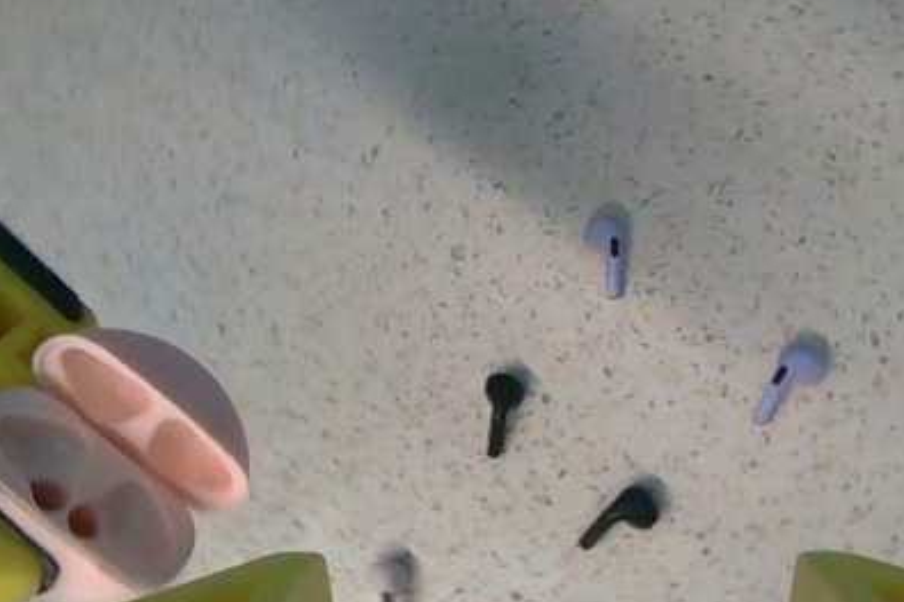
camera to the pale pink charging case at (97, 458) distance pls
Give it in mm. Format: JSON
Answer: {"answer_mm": 169}
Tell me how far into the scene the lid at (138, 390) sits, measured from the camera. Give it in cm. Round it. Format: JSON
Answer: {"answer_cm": 17}
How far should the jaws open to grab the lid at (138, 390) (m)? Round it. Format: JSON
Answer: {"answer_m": 0.02}
